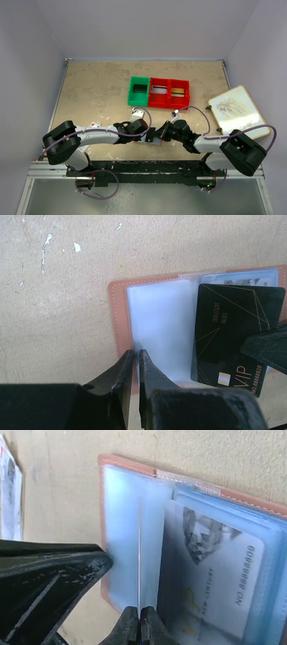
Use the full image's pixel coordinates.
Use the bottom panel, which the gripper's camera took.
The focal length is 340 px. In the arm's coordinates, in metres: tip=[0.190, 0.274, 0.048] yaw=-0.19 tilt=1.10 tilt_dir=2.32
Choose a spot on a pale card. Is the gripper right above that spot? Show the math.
Pale card: at (215, 581)
Going straight down, the gripper lands at: (186, 600)
Offset right in the image ~ 0.019 m
Offset up in the image ~ 0.015 m
Image right, in the arm's axes = (cos(yaw), sin(yaw)) = (cos(-0.19), sin(-0.19)) = (0.982, -0.189)
Image up, in the arm's axes = (-sin(yaw), cos(yaw)) = (0.189, 0.982)
Move = offset right * image right + offset up * image up = 0.019 * (0.982, -0.189) + 0.015 * (0.189, 0.982) = (0.021, 0.011) m
Target = tip + move = (0.190, 0.274) + (0.021, 0.011) = (0.211, 0.285) m
Distance to move = sqrt(0.021**2 + 0.011**2) = 0.024 m
Lined up (within 0.02 m)? 0.024 >= 0.02, so no
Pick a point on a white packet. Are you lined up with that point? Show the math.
White packet: at (9, 486)
Going straight down, the gripper lands at: (186, 600)
Offset right in the image ~ -0.327 m
Offset up in the image ~ 0.033 m
Image right, in the arm's axes = (cos(yaw), sin(yaw)) = (cos(-0.19), sin(-0.19)) = (0.982, -0.189)
Image up, in the arm's axes = (-sin(yaw), cos(yaw)) = (0.189, 0.982)
Move = offset right * image right + offset up * image up = -0.327 * (0.982, -0.189) + 0.033 * (0.189, 0.982) = (-0.315, 0.094) m
Target = tip + move = (0.190, 0.274) + (-0.315, 0.094) = (-0.125, 0.368) m
Distance to move = sqrt((-0.315)**2 + 0.094**2) = 0.329 m
Lined up (within 0.02 m)? 0.329 >= 0.02, so no
